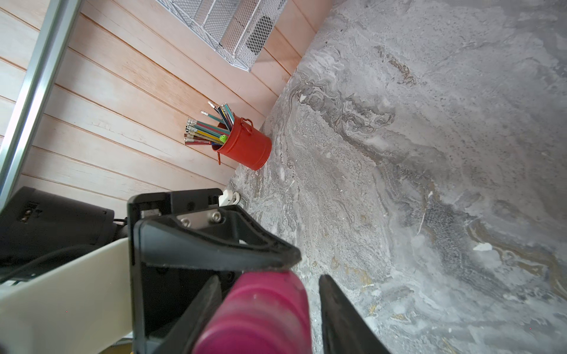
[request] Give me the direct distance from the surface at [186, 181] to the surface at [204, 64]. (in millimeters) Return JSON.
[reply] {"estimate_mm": 324}
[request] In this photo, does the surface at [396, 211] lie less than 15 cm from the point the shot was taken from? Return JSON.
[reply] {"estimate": false}
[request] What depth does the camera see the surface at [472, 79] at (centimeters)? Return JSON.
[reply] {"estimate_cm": 23.5}
